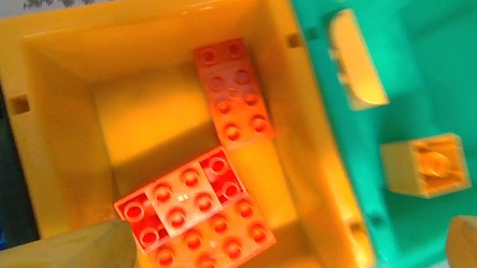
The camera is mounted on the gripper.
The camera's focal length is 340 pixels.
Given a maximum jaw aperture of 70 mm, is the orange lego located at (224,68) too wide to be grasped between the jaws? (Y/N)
N
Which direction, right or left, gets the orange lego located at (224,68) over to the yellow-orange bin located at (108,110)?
left
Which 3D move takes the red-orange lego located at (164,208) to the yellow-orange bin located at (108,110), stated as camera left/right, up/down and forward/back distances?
left 41 mm; up 52 mm; forward 21 mm
